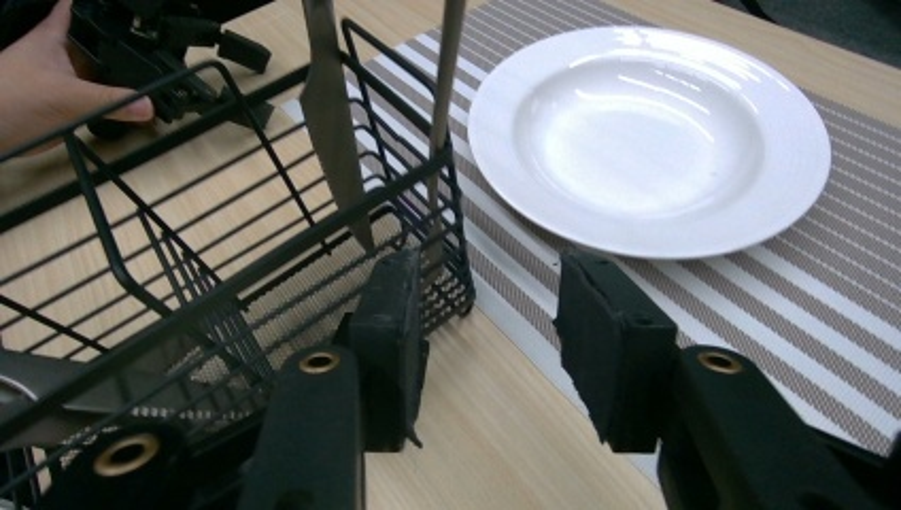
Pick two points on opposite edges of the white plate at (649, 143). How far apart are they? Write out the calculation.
Real size: about 20.5 cm
Edges: (470, 143), (827, 143)
Size in pixels = 827 - 470 = 357 px
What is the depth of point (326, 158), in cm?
20.7
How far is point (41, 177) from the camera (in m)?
0.360
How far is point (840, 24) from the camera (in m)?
1.423
